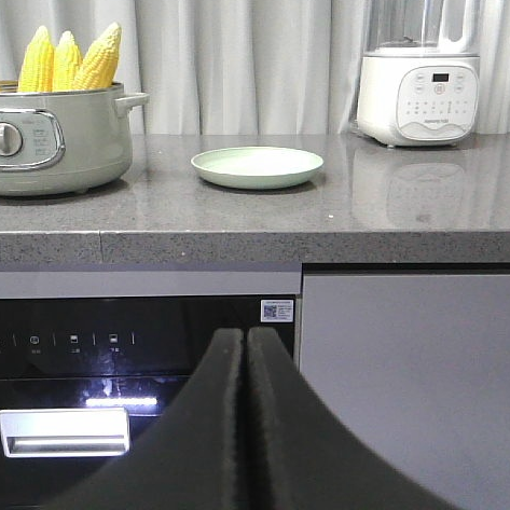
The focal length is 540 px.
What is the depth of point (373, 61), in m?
1.03
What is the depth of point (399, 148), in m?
1.03
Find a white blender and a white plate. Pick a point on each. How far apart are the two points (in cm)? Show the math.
White blender: pixel (421, 61), depth ≈ 95.4 cm
White plate: pixel (248, 162), depth ≈ 87.3 cm
Gap across the image ≈ 35.8 cm
Depth gap = 95.4 - 87.3 = 8.1 cm
Total distance = sqrt(gap across the image^2 + depth gap^2) = sqrt(35.8^2 + 8.1^2) = 36.7 cm
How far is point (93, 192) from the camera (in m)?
0.78
